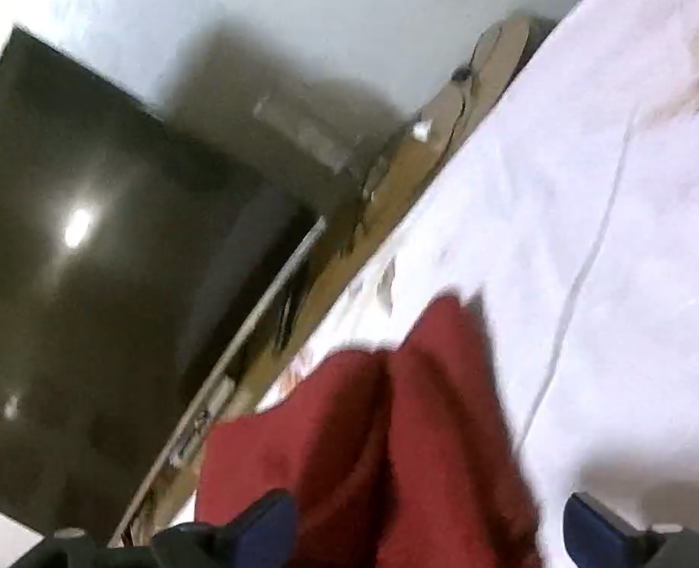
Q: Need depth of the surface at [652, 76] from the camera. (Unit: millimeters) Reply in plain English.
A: The camera is separated from the surface at [652, 76] by 286mm.
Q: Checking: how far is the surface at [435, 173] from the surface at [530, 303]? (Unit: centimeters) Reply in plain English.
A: distance from the surface at [435, 173] to the surface at [530, 303] is roughly 58.0cm
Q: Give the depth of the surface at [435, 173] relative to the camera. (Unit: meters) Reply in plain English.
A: The surface at [435, 173] appears at a camera distance of 0.826m.
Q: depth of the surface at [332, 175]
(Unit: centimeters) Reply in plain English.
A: The range from the camera to the surface at [332, 175] is 109.6cm.
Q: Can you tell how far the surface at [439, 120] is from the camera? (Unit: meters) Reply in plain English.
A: The surface at [439, 120] lies at roughly 0.962m from the camera.
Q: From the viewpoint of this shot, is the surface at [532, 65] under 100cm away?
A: Yep.
